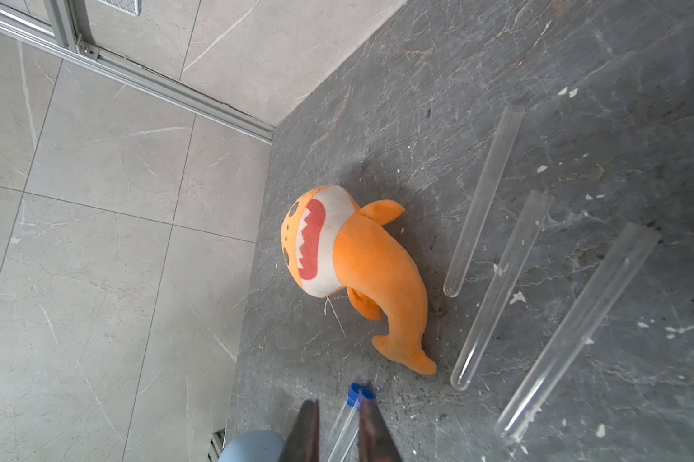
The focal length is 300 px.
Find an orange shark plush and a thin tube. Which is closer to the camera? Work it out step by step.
Orange shark plush: at (341, 251), depth: about 29.1 cm
Thin tube: at (536, 206), depth: about 21.7 cm
Comparison: 21.7 < 29.1
Answer: thin tube
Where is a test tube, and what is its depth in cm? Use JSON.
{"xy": [513, 114], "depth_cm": 24.3}
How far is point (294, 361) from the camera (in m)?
0.47
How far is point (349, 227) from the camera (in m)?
0.30
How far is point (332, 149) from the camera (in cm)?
49.7
